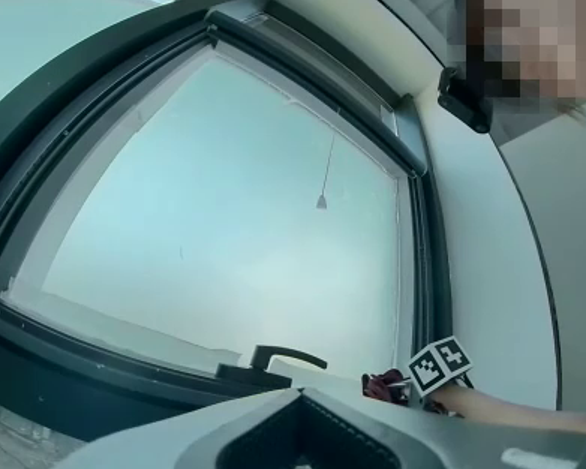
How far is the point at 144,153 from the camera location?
366 millimetres

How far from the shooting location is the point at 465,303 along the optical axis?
1.612 ft

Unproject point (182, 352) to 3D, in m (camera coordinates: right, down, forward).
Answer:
(-0.160, 0.163, 0.273)

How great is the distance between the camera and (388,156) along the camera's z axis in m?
0.74

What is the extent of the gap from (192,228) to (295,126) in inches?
16.61

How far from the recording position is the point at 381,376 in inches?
15.04

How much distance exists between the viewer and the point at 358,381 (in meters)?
0.41

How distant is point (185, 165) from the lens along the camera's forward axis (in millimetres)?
399

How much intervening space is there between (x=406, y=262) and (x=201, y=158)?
1.920ft

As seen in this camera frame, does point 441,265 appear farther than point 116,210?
Yes

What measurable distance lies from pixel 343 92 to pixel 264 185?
1.333 feet

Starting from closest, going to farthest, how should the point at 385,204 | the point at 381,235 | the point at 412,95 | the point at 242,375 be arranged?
the point at 242,375 < the point at 381,235 < the point at 385,204 < the point at 412,95

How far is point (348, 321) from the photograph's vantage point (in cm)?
45.4

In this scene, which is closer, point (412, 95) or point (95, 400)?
point (95, 400)

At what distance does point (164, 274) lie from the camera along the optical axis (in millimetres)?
308

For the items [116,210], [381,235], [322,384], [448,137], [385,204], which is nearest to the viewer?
[116,210]

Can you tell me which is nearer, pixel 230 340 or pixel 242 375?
pixel 242 375

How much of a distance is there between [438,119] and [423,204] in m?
0.53

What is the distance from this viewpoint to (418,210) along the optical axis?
2.237 feet

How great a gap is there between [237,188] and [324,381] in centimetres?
40.8

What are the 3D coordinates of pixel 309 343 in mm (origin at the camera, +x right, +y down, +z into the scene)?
(31, 201, 384)

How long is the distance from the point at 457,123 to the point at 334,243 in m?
0.80

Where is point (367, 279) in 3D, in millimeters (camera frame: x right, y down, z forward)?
(186, 107, 537)
